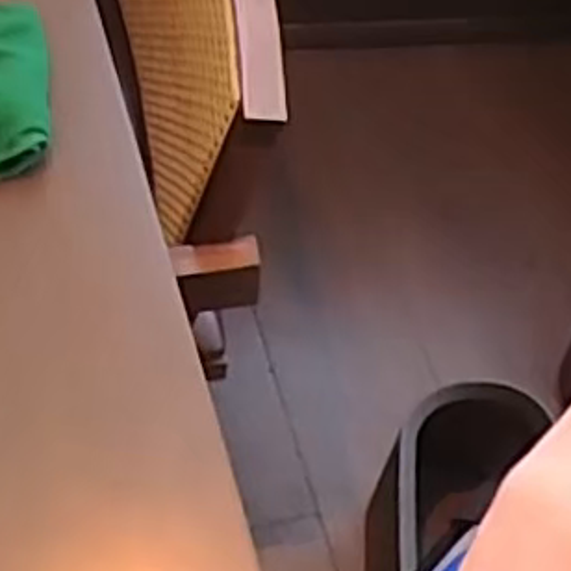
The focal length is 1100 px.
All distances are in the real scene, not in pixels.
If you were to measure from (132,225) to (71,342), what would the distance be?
0.295ft

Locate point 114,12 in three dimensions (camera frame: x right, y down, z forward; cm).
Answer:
(-16.9, -26.8, 107.6)

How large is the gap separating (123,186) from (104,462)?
186 mm

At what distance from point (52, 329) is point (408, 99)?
3.713 ft

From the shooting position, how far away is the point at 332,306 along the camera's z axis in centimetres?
151.9

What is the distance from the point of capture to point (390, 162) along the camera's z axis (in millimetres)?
1626

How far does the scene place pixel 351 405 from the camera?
1482 mm

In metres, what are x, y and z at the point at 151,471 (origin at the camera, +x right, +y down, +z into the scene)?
(-0.076, 0.105, 0.609)

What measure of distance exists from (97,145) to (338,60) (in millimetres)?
1067

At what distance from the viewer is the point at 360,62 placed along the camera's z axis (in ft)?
5.633

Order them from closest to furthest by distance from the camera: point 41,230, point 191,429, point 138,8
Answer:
1. point 191,429
2. point 41,230
3. point 138,8

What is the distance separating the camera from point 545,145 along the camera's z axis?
1693 millimetres

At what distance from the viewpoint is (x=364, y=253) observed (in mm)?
1560

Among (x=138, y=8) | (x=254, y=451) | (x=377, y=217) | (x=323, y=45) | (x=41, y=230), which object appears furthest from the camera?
(x=323, y=45)

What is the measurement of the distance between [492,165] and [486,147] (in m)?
0.032

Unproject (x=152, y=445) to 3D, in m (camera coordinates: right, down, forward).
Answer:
(-0.075, 0.091, 0.617)

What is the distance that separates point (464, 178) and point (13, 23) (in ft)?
3.310

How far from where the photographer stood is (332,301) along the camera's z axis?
4.989 feet

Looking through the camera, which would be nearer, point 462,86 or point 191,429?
point 191,429

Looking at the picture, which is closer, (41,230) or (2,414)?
(2,414)

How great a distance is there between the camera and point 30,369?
639mm

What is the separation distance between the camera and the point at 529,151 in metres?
1.683

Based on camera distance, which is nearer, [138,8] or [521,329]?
[138,8]
